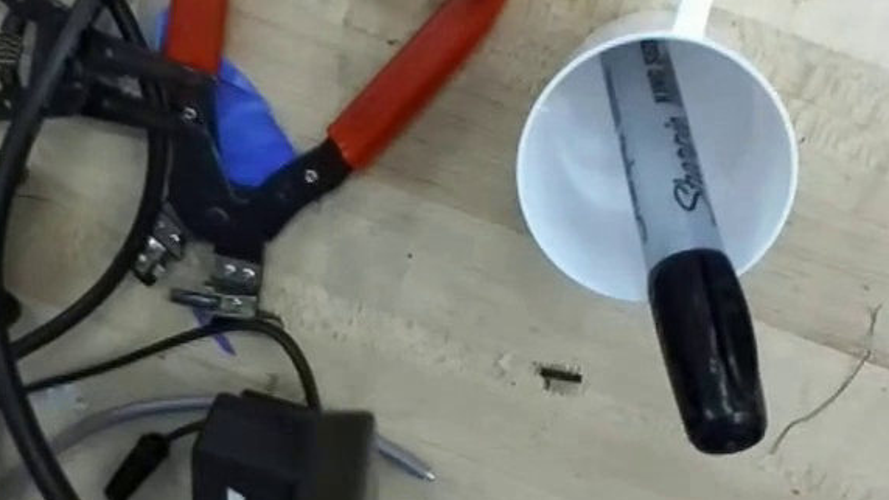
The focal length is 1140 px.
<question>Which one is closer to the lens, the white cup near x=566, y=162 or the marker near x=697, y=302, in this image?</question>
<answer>The marker.</answer>
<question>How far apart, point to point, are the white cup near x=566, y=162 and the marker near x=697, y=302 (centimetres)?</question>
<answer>10.3 centimetres.</answer>
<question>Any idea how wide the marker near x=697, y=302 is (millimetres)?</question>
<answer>19 millimetres.</answer>
